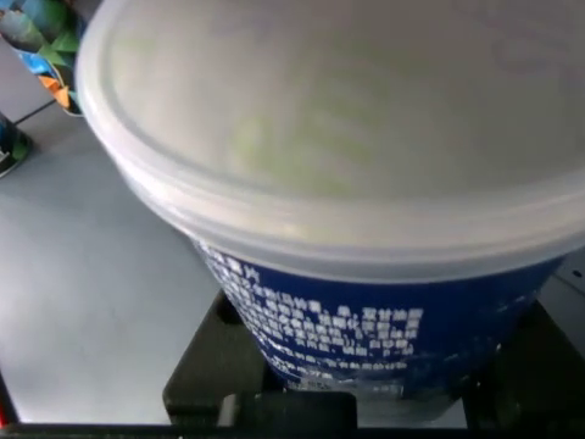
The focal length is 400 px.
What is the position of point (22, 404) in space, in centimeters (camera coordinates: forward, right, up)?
(23.6, -14.9, -10.3)

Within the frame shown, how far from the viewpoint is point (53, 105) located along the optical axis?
15.69 inches

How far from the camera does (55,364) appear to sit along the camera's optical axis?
0.246m

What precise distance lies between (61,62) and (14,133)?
8.1cm

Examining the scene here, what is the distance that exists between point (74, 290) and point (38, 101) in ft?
0.779

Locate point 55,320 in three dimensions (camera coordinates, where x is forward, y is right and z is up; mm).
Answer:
(263, -147, -63)

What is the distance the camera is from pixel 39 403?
0.768ft

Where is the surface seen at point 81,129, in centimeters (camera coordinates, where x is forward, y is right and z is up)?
(37.0, -18.6, 7.9)

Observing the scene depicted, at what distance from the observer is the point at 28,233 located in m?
0.311

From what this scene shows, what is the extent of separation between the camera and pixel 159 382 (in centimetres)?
22.6

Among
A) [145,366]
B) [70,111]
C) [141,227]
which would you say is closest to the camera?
[145,366]

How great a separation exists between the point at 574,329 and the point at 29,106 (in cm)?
48.2

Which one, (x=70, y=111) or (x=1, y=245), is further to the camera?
(x=70, y=111)

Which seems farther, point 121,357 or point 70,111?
point 70,111

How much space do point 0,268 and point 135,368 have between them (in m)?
0.140

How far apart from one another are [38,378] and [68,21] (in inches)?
10.52

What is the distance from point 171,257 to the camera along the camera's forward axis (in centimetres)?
27.2

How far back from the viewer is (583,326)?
19.1 centimetres

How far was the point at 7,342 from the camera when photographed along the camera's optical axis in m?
0.261

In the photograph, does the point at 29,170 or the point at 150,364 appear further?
the point at 29,170

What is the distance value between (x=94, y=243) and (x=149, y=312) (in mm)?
77

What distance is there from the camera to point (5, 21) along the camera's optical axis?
311mm

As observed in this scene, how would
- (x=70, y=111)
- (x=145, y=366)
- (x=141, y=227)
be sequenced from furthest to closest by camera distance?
(x=70, y=111)
(x=141, y=227)
(x=145, y=366)
